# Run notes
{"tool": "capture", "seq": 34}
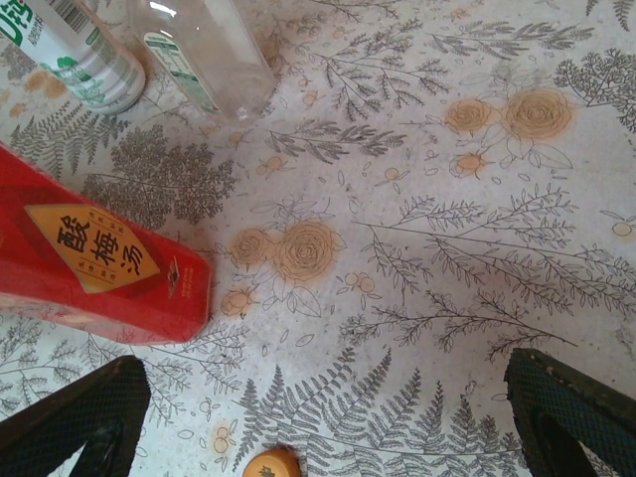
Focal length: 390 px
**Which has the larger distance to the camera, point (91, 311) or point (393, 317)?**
Point (393, 317)

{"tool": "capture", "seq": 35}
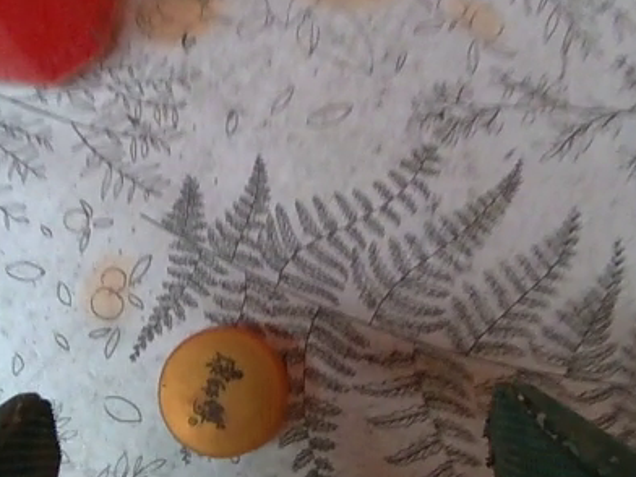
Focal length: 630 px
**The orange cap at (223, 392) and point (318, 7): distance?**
4.2 inches

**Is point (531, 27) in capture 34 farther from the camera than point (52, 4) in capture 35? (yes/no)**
Yes

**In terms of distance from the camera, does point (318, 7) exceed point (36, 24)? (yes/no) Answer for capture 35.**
Yes

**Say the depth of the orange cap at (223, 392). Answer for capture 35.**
5.6 inches

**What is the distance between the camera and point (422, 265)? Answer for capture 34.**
9.0 inches

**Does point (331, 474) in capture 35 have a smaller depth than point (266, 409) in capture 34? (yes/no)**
Yes

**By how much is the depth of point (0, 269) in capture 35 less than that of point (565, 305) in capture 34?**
1.5 inches

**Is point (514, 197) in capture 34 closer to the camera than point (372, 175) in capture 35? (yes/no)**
No

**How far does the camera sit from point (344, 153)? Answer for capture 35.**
6.6 inches

